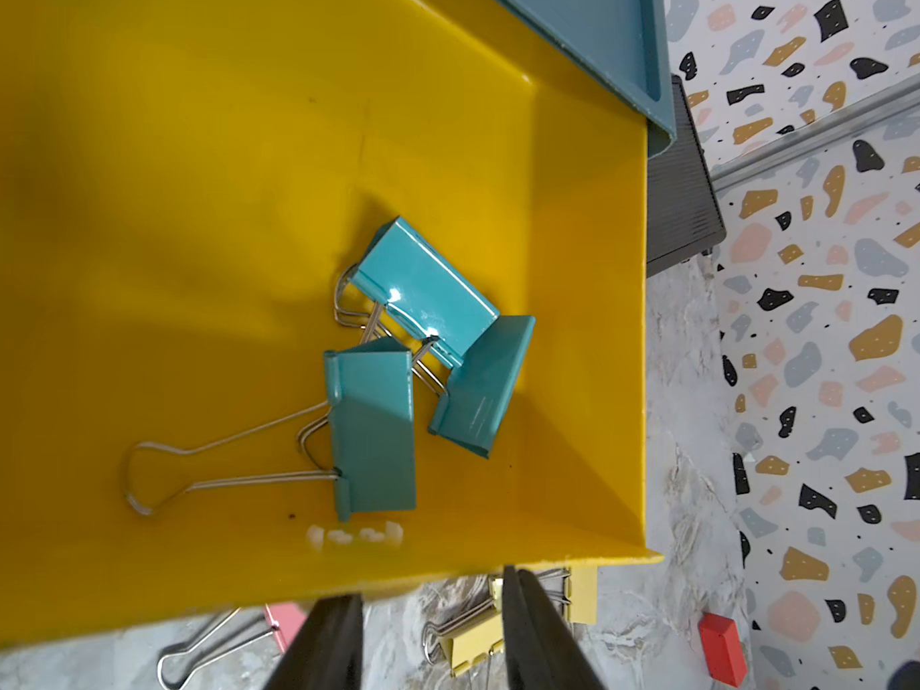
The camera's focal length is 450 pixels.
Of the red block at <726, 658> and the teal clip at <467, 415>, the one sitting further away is the red block.
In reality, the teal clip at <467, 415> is two centimetres wide.
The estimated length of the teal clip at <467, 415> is five centimetres.
